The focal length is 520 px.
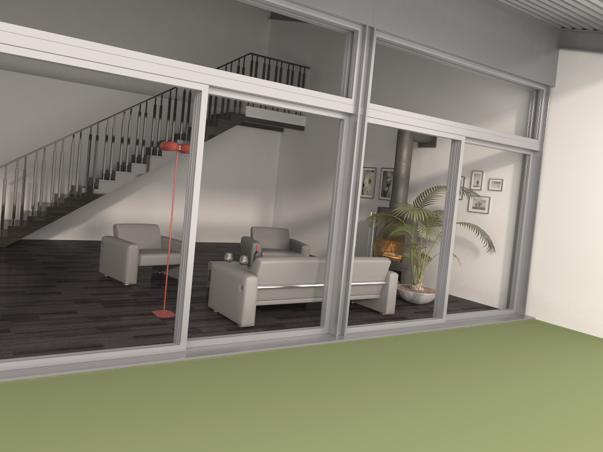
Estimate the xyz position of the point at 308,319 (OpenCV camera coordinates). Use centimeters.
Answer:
(8, 126, 578)

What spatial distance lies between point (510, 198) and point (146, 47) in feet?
27.4

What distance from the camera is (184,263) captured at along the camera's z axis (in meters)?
4.31

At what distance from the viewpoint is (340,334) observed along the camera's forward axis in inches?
207

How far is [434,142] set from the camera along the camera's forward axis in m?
8.48

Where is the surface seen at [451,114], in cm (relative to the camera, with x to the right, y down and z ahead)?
(238, -145, 825)

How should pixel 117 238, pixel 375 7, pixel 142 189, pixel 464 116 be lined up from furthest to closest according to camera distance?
pixel 142 189 > pixel 464 116 > pixel 117 238 > pixel 375 7

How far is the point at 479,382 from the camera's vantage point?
431 centimetres

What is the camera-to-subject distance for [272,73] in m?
13.0

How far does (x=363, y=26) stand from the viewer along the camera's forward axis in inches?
199

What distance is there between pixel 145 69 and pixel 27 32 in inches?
31.4

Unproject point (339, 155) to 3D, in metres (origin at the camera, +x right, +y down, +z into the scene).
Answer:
(0.38, -0.50, 5.18)

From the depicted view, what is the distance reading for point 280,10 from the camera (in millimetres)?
4684

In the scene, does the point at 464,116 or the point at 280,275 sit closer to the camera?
the point at 280,275

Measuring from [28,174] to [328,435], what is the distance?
848 centimetres

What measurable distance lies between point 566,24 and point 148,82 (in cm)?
848

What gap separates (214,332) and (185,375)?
1.15 metres

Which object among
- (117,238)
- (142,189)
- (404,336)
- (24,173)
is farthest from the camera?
(142,189)

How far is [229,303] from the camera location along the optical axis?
5.36 meters

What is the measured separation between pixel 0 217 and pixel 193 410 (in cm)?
684

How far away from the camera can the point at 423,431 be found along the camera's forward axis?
3.31 m

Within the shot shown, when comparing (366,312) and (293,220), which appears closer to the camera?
(366,312)
